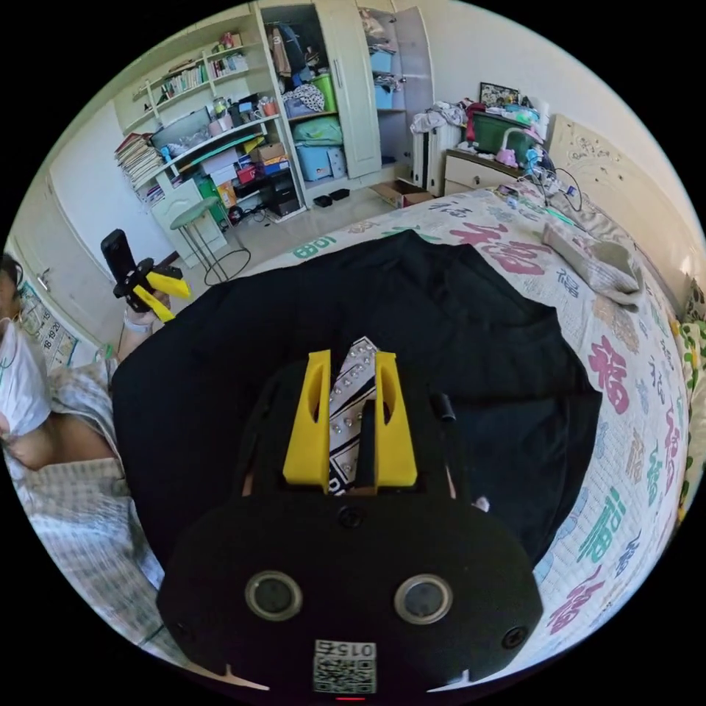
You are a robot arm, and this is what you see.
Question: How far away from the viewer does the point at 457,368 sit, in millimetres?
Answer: 200 millimetres

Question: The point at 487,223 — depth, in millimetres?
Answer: 374 millimetres

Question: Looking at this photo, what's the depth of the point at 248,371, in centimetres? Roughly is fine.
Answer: 23 centimetres

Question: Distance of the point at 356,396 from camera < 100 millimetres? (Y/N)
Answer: N

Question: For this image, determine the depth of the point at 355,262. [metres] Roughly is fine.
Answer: 0.30 metres

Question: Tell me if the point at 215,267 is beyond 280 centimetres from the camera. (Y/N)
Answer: N

